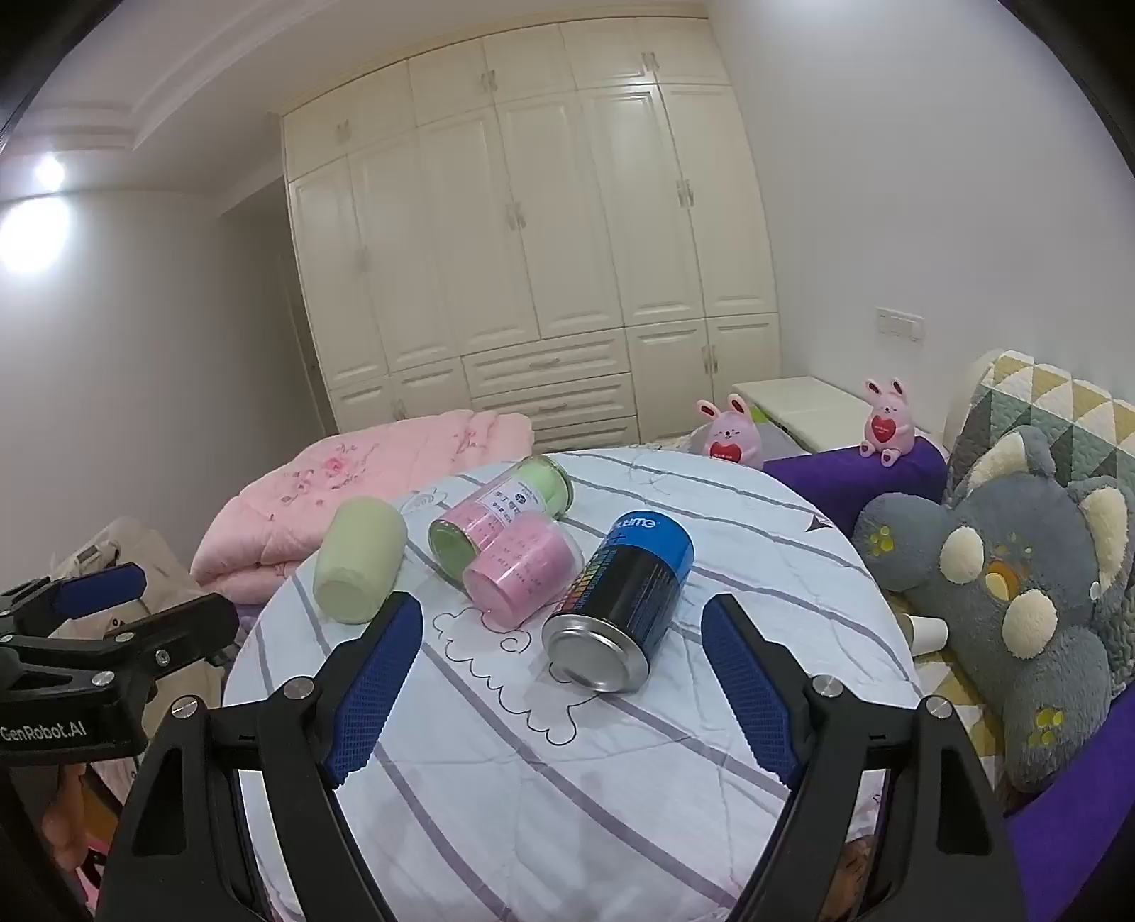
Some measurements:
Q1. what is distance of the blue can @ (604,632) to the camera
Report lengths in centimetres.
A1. 22 cm

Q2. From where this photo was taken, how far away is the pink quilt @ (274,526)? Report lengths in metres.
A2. 0.93 m

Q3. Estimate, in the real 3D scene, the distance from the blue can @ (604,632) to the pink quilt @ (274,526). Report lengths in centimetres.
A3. 103 cm

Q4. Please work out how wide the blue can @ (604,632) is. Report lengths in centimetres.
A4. 6 cm

